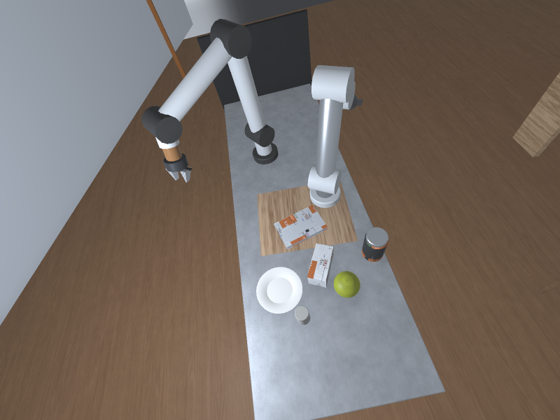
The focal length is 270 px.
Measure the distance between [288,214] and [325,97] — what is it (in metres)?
0.472

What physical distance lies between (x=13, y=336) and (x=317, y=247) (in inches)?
98.86

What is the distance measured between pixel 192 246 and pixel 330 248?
1.569 metres

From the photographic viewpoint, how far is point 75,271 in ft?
7.377

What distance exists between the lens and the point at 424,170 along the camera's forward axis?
7.416 feet

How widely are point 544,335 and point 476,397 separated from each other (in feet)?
1.773

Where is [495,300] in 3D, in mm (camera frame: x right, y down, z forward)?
(1318, 553, 1652)

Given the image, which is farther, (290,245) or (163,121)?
(290,245)

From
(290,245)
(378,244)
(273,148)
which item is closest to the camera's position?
(378,244)

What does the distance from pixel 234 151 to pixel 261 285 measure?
28.17 inches

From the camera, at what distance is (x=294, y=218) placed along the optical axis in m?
1.069

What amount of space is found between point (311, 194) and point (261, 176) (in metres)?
0.276

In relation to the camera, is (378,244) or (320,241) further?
(320,241)

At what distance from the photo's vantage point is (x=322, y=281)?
875mm

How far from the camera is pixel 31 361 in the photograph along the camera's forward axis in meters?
1.891

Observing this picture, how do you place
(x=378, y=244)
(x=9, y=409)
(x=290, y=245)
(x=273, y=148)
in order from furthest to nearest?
(x=9, y=409)
(x=273, y=148)
(x=290, y=245)
(x=378, y=244)

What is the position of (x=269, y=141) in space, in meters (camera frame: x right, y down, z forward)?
(-0.048, -0.303, 1.189)

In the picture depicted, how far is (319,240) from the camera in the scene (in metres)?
1.017

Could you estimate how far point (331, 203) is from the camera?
1.066m

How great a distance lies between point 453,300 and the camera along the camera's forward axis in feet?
5.539

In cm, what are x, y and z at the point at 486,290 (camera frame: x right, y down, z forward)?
(129.1, 50.5, 169.0)

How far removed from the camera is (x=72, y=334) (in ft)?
6.401
